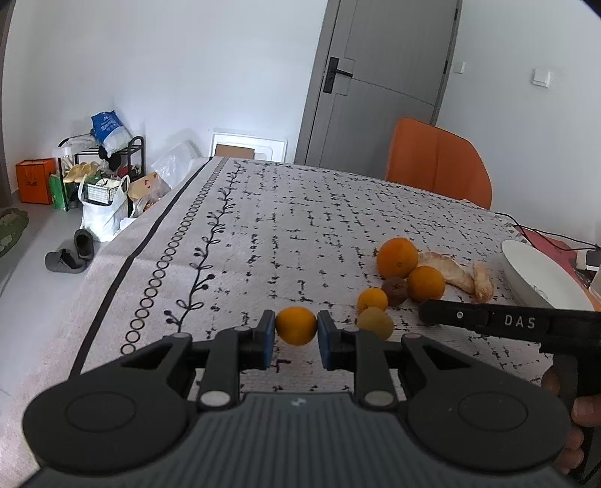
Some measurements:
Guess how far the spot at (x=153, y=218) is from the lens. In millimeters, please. 280mm.
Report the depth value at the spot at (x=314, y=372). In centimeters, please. 16.4cm.
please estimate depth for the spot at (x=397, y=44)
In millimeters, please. 1299mm.
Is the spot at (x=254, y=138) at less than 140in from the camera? Yep.
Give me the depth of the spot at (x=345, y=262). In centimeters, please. 27.6cm.
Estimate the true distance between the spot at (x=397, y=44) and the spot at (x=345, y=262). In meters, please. 1.744m.
